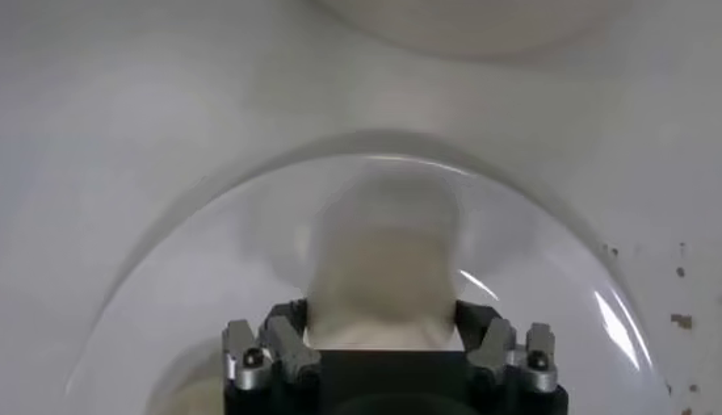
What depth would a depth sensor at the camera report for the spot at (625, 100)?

283 millimetres

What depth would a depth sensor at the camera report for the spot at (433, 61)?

278 millimetres

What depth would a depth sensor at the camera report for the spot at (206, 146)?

257 millimetres

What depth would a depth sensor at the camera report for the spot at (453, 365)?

159 millimetres

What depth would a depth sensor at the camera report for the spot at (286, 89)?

268 millimetres

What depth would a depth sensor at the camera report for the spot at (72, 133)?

251 millimetres

